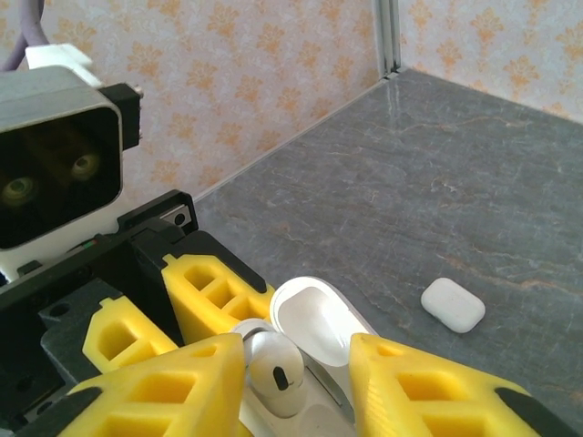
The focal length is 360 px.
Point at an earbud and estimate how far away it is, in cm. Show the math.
Pixel: (274, 360)
Opposite edges: (271, 331), (280, 417)
Span in pixels = sqrt((280 - 271)^2 + (417 - 331)^2) = 86 px
True span ≈ 2.2 cm
Distance = focal length * true span / span in pixels = 360 * 2.2 / 86 = 9.2 cm
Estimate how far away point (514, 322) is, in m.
0.362
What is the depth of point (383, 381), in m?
0.066
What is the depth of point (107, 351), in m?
0.106
